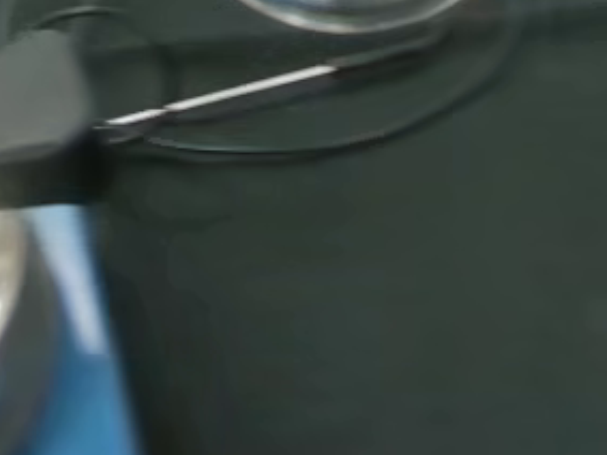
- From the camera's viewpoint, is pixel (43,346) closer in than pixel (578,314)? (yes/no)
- Yes.
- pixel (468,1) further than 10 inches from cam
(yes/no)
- Yes.
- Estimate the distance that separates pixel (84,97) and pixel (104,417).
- 2.8 inches.
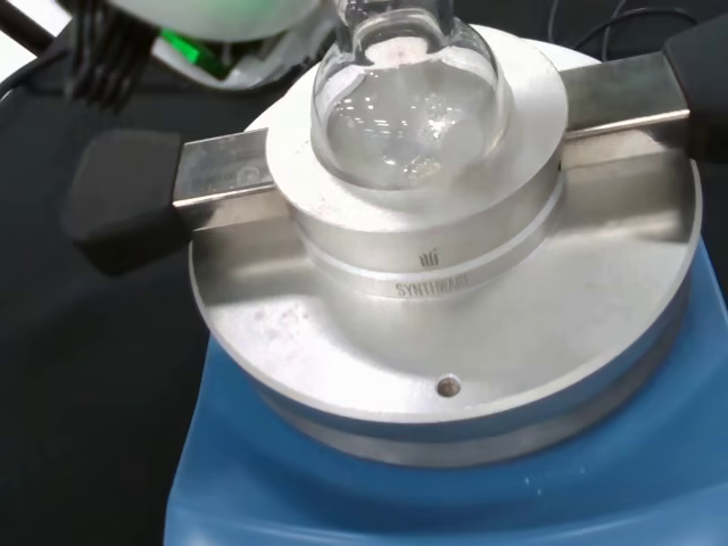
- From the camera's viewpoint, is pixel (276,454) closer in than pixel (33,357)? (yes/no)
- Yes.
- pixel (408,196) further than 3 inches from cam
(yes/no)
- Yes.
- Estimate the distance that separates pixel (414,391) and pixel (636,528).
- 2.4 inches.
